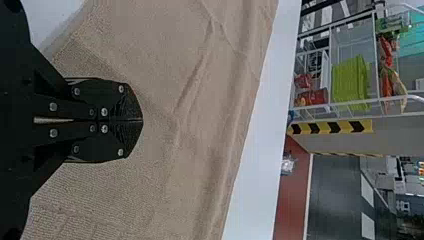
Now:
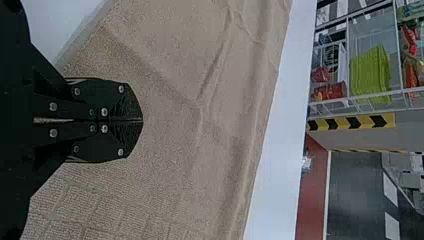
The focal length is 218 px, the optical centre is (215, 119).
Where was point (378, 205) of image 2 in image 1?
[355, 206]
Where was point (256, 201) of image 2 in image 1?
[233, 211]
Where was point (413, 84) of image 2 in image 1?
[388, 93]
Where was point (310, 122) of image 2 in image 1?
[294, 126]
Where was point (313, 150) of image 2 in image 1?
[296, 153]
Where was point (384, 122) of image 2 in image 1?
[362, 127]
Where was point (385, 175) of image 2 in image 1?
[363, 177]
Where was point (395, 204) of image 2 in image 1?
[371, 204]
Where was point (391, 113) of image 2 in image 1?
[368, 119]
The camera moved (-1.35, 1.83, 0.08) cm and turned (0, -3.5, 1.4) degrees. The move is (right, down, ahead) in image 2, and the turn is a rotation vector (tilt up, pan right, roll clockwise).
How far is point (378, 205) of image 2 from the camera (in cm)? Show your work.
In image 1: (355, 206)
Lens distortion: small
Corrected for the turn = (355, 206) rotated by (0, 3.5, -1.4) degrees = (377, 206)
Disparity in x = 377 − 378 = -1 px, too small to triangulate
Depth by eye ≈ 462.2 cm
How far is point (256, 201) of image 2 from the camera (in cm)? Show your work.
In image 1: (233, 211)
Lens distortion: small
Corrected for the turn = (233, 211) rotated by (0, 3.5, -1.4) degrees = (249, 211)
Disparity in y = 211 − 201 = 10 px
Pixels from centre = 211 − 119 = 92 px
Depth = (focal length × move down − pixels from centre × move ahead) / disparity = (218 × 1.83 − 92 × 0.08) / 10 = (398.94 − 7.36) / 10 = 391.58 / 10 = 39.2 cm
